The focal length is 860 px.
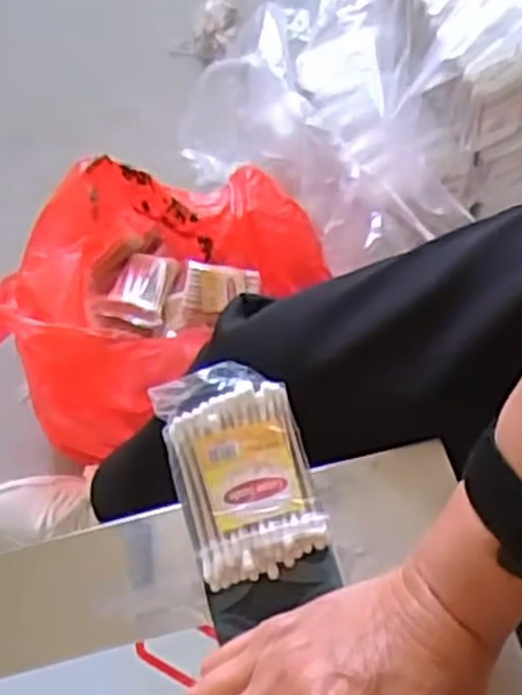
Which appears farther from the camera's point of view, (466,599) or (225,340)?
(225,340)

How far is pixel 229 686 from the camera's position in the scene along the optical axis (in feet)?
1.064

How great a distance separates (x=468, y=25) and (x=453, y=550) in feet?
2.038

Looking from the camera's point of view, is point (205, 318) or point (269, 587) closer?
point (269, 587)

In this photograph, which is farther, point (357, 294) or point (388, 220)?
point (388, 220)

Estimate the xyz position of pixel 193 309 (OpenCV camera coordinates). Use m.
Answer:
(-0.066, -0.034, 0.848)

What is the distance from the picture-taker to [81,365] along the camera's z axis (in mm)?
751

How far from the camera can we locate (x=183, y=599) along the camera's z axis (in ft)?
1.208

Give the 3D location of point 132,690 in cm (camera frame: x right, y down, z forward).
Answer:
(-5.5, 14.8, 35.3)

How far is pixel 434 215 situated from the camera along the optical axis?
80.3cm

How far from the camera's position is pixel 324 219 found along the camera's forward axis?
2.778ft

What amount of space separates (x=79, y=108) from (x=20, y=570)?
3.619 ft

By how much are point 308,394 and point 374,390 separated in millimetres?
31

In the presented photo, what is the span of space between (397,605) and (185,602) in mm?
96

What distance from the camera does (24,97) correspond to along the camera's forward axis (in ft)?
4.220

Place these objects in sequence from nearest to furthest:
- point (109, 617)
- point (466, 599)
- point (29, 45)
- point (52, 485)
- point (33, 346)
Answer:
point (466, 599), point (109, 617), point (33, 346), point (52, 485), point (29, 45)

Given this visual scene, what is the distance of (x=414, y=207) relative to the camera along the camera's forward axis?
0.815m

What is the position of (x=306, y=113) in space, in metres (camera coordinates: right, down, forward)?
(0.041, -0.210, 0.835)

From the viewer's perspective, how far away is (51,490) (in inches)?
32.02

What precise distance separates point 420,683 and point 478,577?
0.148 ft

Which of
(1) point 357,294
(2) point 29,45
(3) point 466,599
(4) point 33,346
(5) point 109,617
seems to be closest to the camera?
(3) point 466,599

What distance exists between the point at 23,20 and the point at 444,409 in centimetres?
113.2

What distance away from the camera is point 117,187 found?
88.9cm
